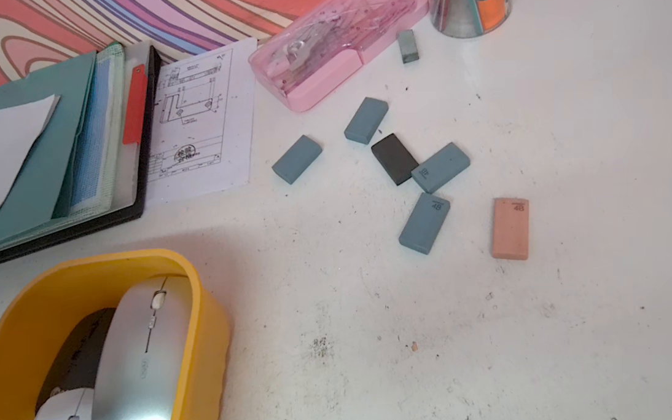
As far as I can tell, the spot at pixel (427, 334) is 29.4 centimeters from the camera.
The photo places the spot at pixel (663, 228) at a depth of 28.2 centimeters.
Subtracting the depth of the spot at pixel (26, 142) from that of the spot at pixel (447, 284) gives -17.3 centimeters.
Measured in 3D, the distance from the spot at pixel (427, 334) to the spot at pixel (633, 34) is 34.1 centimeters.
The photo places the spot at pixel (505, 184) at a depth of 33.8 centimeters.
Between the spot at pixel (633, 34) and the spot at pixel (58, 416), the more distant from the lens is the spot at pixel (633, 34).
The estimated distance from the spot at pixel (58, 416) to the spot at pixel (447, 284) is 28.4 centimeters.
